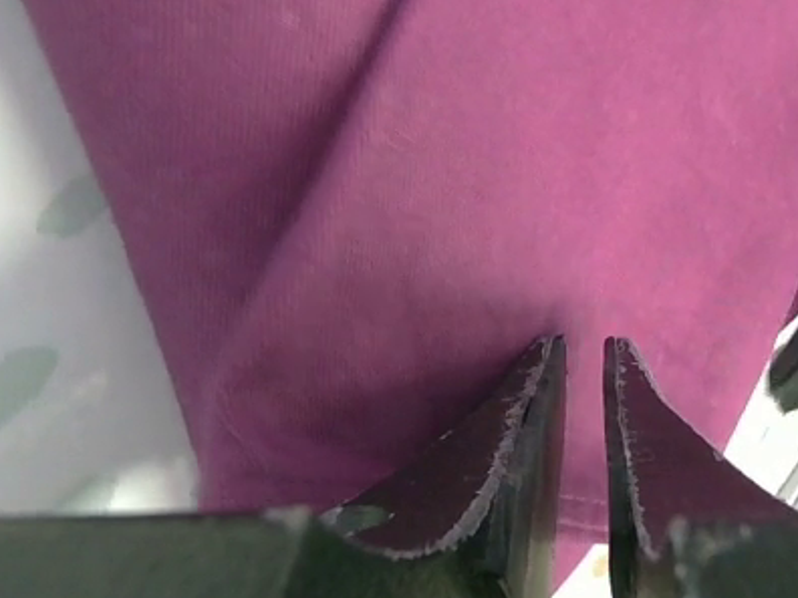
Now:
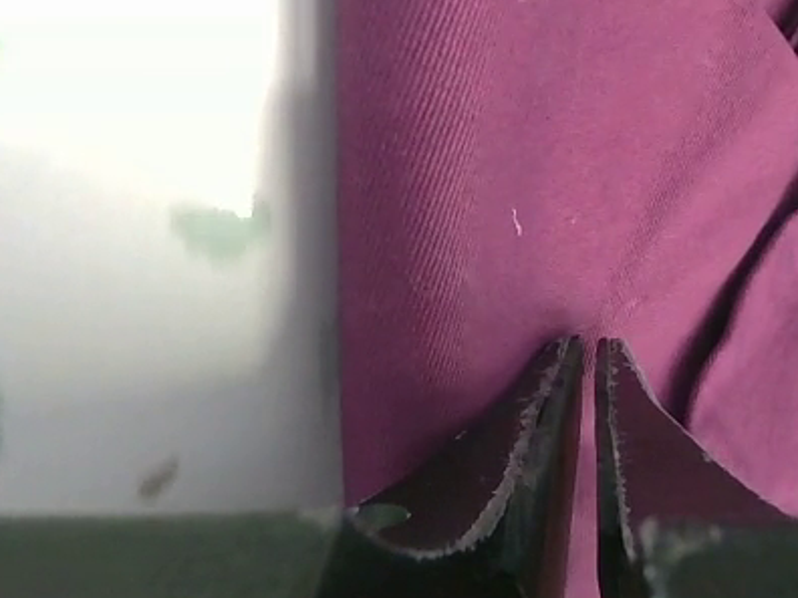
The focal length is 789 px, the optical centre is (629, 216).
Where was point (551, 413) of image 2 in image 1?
on the gripper
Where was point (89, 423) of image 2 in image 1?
out of view
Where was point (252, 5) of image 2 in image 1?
out of view
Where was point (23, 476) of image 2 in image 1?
out of view
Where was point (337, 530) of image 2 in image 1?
on the gripper
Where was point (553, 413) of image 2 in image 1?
on the gripper
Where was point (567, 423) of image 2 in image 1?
on the gripper
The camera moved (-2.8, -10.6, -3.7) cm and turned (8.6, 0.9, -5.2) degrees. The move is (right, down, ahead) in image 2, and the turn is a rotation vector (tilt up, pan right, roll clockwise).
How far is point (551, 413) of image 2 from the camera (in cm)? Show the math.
Same point in image 1: it moves with the camera, so can't triangulate
Depth ≈ 10.5 cm
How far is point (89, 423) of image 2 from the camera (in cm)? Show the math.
Same point in image 1: out of view, so can't triangulate
Depth ≈ 7.7 cm
